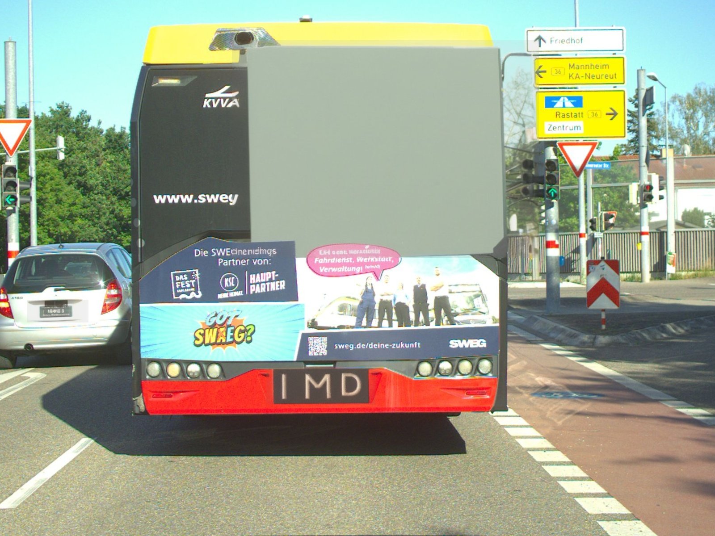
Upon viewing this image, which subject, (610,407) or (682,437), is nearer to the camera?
(682,437)

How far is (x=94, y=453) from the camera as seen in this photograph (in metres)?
11.3

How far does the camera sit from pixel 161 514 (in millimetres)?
8728

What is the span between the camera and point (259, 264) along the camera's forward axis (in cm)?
1008

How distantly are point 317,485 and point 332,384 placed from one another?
766mm

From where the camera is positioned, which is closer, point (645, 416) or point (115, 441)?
point (115, 441)

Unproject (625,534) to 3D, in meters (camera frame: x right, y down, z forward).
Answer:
(1.43, 1.41, 8.17)

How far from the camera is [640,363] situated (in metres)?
19.6

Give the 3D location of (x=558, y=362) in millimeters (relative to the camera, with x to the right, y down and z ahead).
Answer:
(2609, 1215, 19856)

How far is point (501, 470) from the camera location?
1050 cm

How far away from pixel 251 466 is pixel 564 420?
370 centimetres

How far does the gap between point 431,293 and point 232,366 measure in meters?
1.39

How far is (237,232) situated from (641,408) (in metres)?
5.82

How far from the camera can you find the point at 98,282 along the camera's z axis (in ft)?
61.6

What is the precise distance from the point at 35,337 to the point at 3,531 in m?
10.6

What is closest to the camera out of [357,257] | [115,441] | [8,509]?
[8,509]

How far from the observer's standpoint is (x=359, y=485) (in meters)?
9.84

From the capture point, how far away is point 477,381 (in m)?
10.2

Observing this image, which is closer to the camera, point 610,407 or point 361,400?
point 361,400

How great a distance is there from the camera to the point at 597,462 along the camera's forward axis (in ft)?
35.6

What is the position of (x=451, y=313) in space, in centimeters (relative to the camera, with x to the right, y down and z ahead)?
(62, 30, 1010)

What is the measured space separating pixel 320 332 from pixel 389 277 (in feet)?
1.91

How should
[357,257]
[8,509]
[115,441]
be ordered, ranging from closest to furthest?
[8,509] → [357,257] → [115,441]
